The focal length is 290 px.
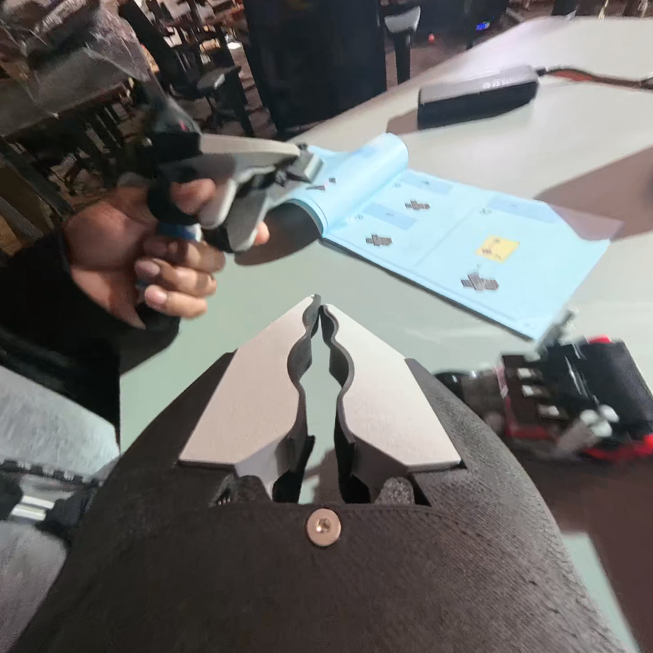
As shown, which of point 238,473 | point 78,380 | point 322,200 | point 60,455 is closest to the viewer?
point 238,473

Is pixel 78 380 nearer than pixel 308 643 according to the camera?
No

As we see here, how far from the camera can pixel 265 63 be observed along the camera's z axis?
1.09 m

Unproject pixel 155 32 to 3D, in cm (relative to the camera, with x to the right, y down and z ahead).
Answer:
(-133.7, -228.2, 226.0)

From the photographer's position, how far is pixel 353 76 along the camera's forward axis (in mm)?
1075

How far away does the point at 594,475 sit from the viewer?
0.14 meters

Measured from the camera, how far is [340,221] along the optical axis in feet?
0.94

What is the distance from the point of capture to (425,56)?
294.6 cm

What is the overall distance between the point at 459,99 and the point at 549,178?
171mm

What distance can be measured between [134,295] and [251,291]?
0.09 m

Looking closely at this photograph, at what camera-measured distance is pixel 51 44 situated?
3.267ft

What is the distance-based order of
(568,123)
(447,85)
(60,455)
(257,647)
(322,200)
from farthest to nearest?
(447,85), (568,123), (322,200), (60,455), (257,647)

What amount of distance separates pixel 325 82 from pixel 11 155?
1799 millimetres

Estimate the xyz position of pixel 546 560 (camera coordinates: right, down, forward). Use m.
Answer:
(0.039, 0.041, 0.051)

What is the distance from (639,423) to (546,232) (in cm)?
17.5

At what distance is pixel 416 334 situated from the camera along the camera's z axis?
0.657 ft

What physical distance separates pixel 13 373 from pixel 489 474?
264 millimetres

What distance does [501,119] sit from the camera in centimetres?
33.5

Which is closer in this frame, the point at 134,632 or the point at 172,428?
the point at 134,632

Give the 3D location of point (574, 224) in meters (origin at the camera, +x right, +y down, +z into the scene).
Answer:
(0.190, -0.078, 0.223)

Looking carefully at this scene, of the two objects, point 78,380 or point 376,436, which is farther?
point 78,380

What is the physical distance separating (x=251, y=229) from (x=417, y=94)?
392mm

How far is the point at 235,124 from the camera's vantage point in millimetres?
3070
